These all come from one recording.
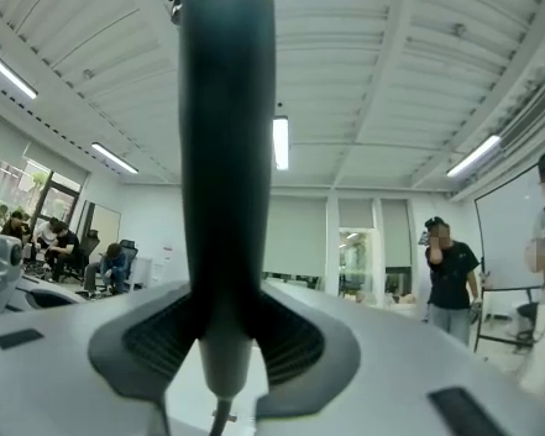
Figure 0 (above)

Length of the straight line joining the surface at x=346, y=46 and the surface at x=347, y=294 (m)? 3.79
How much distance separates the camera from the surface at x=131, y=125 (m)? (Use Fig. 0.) 2.05
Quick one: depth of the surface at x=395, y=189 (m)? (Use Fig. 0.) 3.80
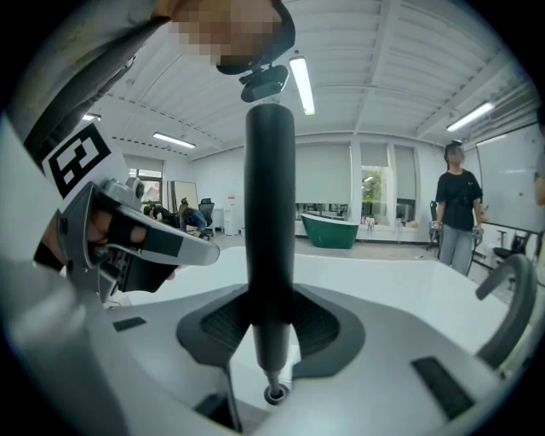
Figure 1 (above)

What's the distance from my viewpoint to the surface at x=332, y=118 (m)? 2.24
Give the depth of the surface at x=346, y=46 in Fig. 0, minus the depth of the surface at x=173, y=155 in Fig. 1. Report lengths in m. -2.12
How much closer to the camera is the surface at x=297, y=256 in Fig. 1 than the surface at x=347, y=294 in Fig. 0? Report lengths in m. 2.81
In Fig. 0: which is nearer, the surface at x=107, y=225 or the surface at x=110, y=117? surface at x=110, y=117
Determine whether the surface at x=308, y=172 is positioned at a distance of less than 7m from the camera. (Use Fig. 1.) yes
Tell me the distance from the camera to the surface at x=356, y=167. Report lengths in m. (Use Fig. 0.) 3.28
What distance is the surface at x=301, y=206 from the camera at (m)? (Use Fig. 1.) 3.28
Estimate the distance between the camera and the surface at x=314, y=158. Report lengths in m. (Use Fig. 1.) 3.00
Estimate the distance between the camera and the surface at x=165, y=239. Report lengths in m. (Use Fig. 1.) 0.09
